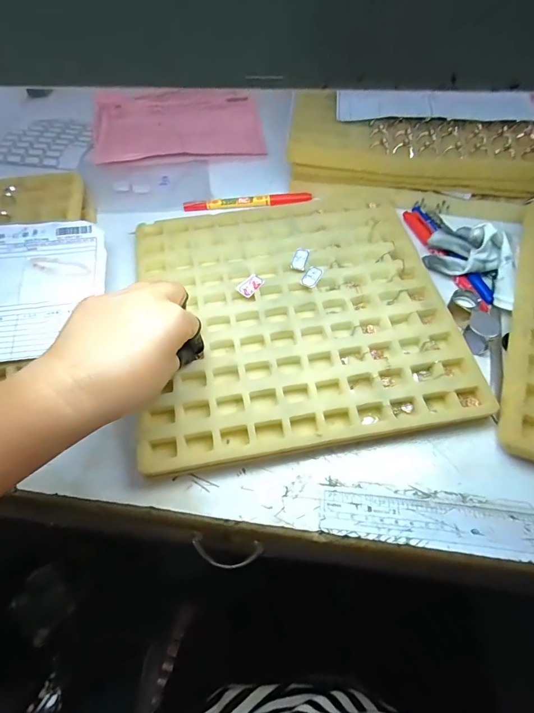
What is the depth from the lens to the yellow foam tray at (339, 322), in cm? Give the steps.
Opposite edges: (145, 410), (497, 410)
Actual size parallel to the image plane ~ 31.3 cm
Apparent size = 497 - 145 = 352 px
Focal length ~ 390 px
Distance = focal length * actual size / apparent size = 390 * 31.3 / 352 = 34.7 cm
